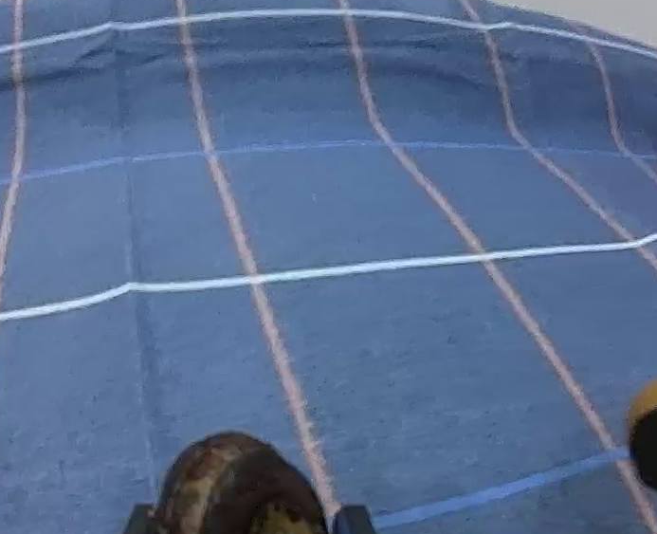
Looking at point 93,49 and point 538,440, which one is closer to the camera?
point 538,440

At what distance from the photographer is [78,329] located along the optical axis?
0.540 ft

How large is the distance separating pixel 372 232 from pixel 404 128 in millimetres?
101

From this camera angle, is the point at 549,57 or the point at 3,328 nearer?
the point at 3,328

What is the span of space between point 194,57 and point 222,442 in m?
0.23

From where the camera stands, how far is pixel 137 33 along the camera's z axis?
27.5 cm

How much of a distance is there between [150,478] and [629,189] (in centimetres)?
29.5

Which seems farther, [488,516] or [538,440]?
[538,440]

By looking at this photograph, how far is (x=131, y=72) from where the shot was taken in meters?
0.27

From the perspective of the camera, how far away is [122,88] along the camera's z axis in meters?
0.27

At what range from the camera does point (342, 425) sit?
15.1 centimetres

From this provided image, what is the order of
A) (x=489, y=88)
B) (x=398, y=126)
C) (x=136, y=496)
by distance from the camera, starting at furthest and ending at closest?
(x=489, y=88), (x=398, y=126), (x=136, y=496)

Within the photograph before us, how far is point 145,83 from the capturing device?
273 mm

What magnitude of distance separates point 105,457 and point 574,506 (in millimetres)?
126

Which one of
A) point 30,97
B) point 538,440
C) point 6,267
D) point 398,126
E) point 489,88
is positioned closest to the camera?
point 538,440

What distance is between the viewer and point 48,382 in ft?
0.48

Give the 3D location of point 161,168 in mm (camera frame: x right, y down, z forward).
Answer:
(-71, -44, 243)

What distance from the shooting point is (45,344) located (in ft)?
0.52

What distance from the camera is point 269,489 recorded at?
0.328 ft

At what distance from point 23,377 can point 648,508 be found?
0.19 metres

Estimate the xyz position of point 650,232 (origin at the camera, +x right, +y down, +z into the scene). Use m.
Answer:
(0.162, -0.024, 0.260)

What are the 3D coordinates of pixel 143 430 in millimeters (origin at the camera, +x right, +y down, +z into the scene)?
(-48, 41, 140)

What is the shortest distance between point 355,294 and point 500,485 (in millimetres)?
79
